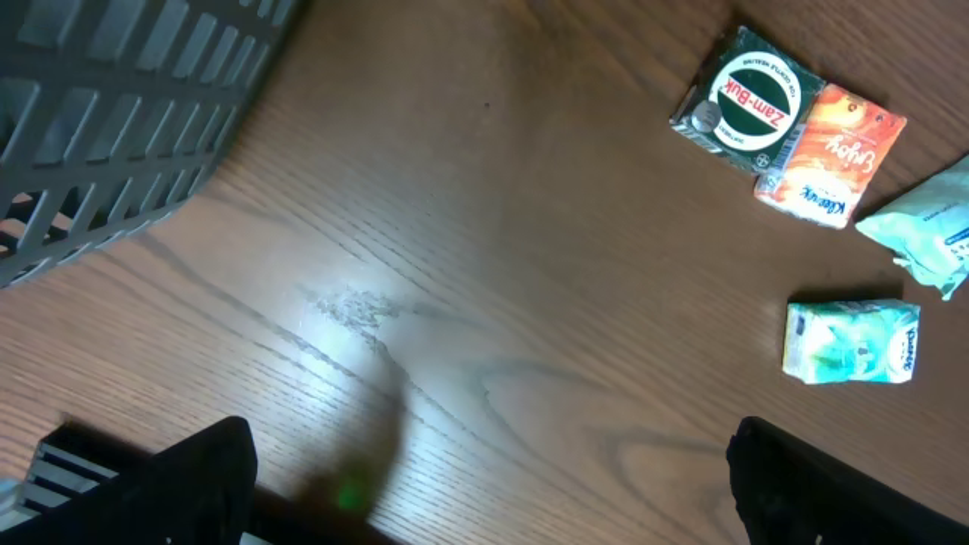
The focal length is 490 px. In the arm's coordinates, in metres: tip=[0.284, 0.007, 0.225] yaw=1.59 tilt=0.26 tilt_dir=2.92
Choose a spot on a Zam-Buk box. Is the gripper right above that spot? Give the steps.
Zam-Buk box: pixel (753, 109)
Spot straight below the gripper: (465, 252)
Gap right in the image ~ 0.170 m
Gap up in the image ~ 0.090 m
Image right, in the arm's axes = (cos(yaw), sin(yaw)) = (cos(1.59), sin(1.59)) = (-0.019, 1.000)
Image up, in the arm's axes = (-sin(yaw), cos(yaw)) = (-1.000, -0.019)
Move = gap right * image right + gap up * image up = 0.170 * (-0.019, 1.000) + 0.090 * (-1.000, -0.019) = (-0.093, 0.168) m
Goal = tip + move = (0.284, 0.007) + (-0.093, 0.168) = (0.191, 0.175) m
Distance to move = sqrt((-0.093)**2 + 0.168**2) = 0.192 m
Lined up (within 0.02 m)? 0.192 >= 0.02, so no
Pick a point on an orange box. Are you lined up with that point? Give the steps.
Orange box: pixel (831, 152)
Spot straight below the gripper: (465, 252)
Gap right in the image ~ 0.217 m
Gap up in the image ~ 0.066 m
Image right, in the arm's axes = (cos(yaw), sin(yaw)) = (cos(1.59), sin(1.59)) = (-0.019, 1.000)
Image up, in the arm's axes = (-sin(yaw), cos(yaw)) = (-1.000, -0.019)
Move = gap right * image right + gap up * image up = 0.217 * (-0.019, 1.000) + 0.066 * (-1.000, -0.019) = (-0.070, 0.216) m
Goal = tip + move = (0.284, 0.007) + (-0.070, 0.216) = (0.214, 0.223) m
Distance to move = sqrt((-0.070)**2 + 0.216**2) = 0.227 m
Lined up (within 0.02 m)? 0.227 >= 0.02, so no
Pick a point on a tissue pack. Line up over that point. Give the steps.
Tissue pack: pixel (851, 336)
Spot straight below the gripper: (465, 252)
Gap right in the image ~ 0.251 m
Gap up in the image ~ -0.051 m
Image right, in the arm's axes = (cos(yaw), sin(yaw)) = (cos(1.59), sin(1.59)) = (-0.019, 1.000)
Image up, in the arm's axes = (-sin(yaw), cos(yaw)) = (-1.000, -0.019)
Move = gap right * image right + gap up * image up = 0.251 * (-0.019, 1.000) + (-0.051) * (-1.000, -0.019) = (0.046, 0.252) m
Goal = tip + move = (0.284, 0.007) + (0.046, 0.252) = (0.330, 0.259) m
Distance to move = sqrt(0.046**2 + 0.252**2) = 0.256 m
Lined up before moving (within 0.02 m)? 0.256 >= 0.02, so no
